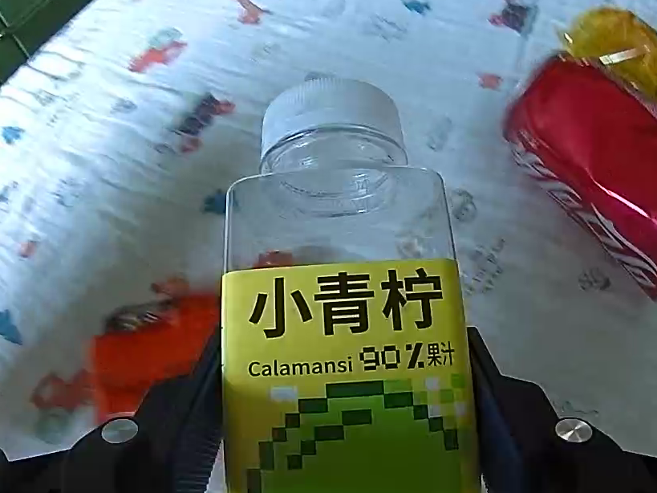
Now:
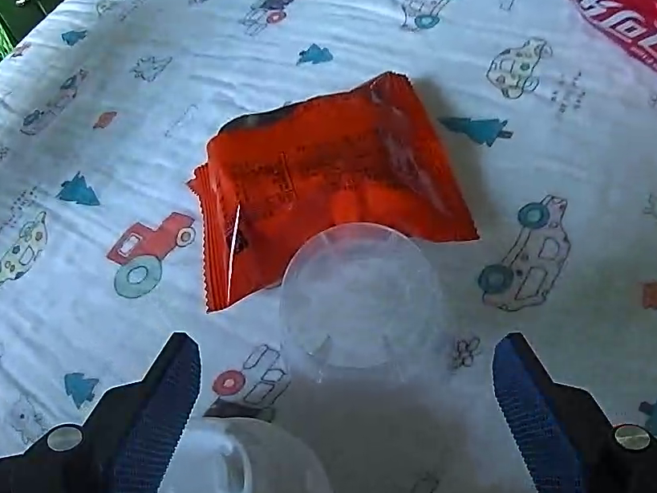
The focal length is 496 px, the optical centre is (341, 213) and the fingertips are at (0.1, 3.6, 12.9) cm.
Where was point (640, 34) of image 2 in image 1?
[578, 208]
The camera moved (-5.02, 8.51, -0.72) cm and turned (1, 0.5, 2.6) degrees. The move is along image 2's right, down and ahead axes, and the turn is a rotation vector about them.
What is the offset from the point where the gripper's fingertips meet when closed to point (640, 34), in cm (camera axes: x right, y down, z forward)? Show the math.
Match in image 1: (578, 208)
Lens distortion: too large to triangulate
Estimated depth ≈ 20.2 cm
Right of the camera ≈ 14.9 cm
Down from the camera ≈ -8.9 cm
From the fingertips = (right, down, depth) - fingertips = (14.9, -8.9, 20.2) - (0.1, 3.6, 12.9) = (14.8, -12.5, 7.3) cm
Between the fingers? no
